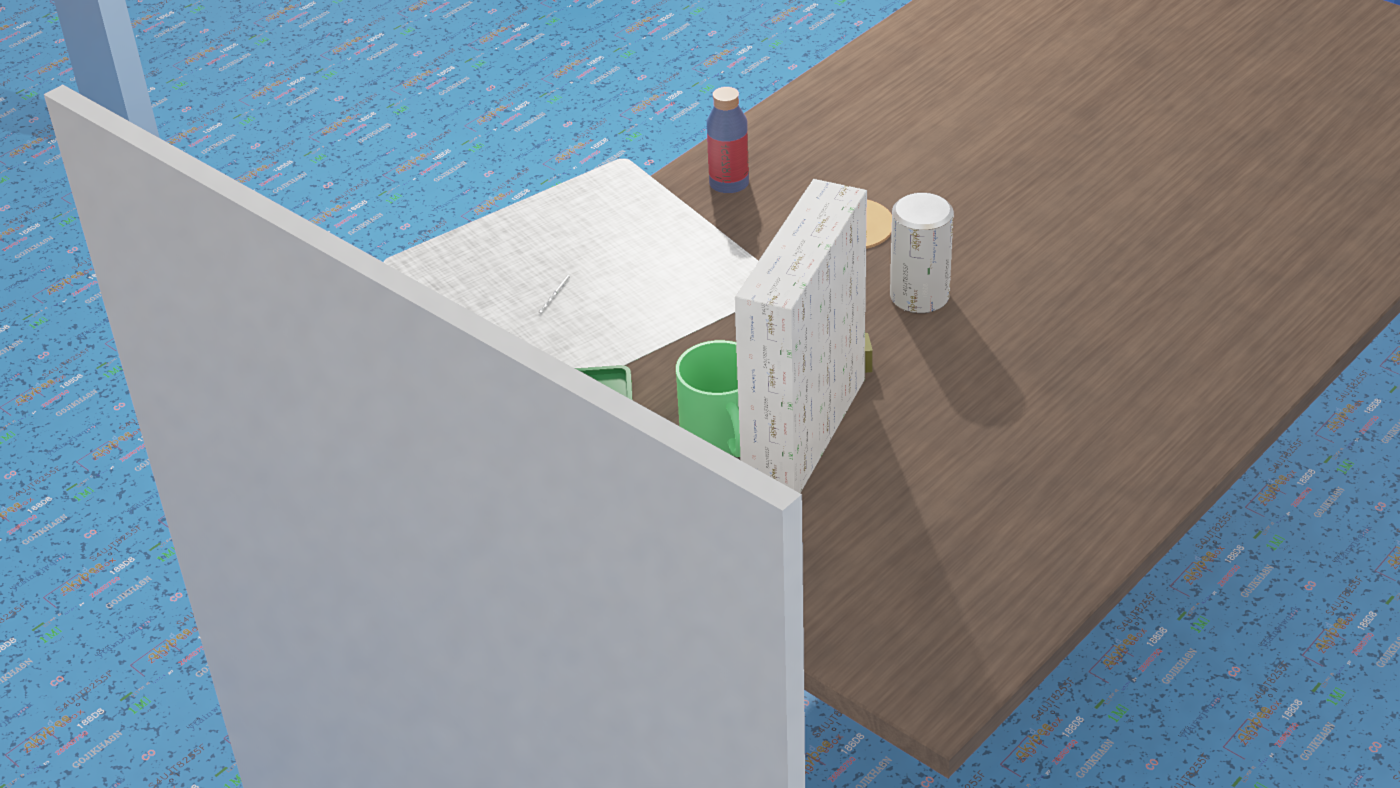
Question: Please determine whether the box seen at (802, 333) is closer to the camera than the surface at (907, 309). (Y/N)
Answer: Y

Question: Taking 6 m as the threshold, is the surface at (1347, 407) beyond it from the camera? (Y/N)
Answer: N

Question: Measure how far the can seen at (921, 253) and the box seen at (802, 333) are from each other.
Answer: roughly 0.3 m

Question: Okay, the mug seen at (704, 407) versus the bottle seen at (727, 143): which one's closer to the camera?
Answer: The mug sits closer.

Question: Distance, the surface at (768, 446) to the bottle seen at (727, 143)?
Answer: Estimated: 0.5 m.

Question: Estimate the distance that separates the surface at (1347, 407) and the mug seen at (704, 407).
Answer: It's about 1.4 m.

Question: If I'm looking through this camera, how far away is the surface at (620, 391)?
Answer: The camera is 2.2 m from the surface at (620, 391).

